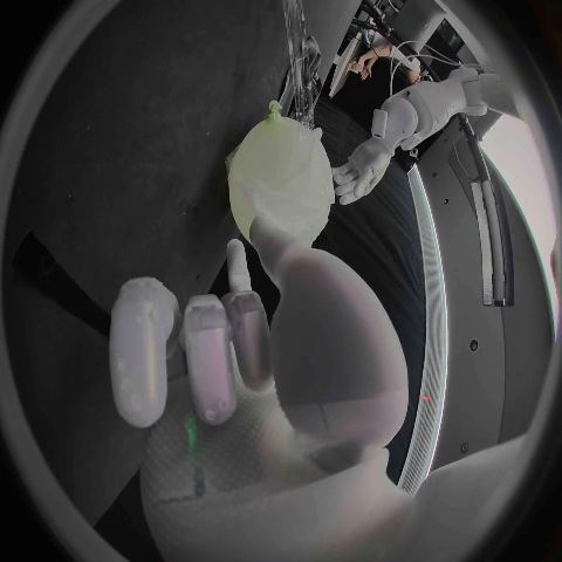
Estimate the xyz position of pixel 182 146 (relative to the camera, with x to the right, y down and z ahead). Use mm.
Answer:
(-86, -97, 109)

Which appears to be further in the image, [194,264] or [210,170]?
[194,264]

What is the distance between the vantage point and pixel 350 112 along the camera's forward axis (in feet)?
5.80

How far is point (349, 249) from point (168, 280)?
3.466 feet

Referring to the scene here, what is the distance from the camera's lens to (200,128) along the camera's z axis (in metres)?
0.12

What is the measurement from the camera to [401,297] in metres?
1.04

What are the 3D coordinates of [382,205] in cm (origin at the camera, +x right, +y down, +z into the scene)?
(105.7, -60.5, 131.2)

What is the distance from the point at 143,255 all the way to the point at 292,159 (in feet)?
0.58

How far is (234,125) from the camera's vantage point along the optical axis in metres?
0.16

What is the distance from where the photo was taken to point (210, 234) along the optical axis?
0.830 ft

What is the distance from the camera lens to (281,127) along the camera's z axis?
14.8cm

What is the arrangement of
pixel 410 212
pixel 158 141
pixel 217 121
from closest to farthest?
pixel 158 141 < pixel 217 121 < pixel 410 212

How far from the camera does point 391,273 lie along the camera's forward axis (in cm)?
108.1

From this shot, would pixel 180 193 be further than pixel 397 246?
No

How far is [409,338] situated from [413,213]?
4.759 ft

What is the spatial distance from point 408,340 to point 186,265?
143.1 centimetres

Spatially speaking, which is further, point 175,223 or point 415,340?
point 415,340

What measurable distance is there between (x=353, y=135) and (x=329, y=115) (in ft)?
1.27

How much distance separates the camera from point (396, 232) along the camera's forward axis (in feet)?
4.14

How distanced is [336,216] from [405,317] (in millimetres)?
858

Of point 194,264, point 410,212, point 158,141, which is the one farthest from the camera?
point 410,212

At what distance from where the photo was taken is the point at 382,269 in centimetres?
105.6

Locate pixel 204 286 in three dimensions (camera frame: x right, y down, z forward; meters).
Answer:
(-0.158, 0.010, 0.324)
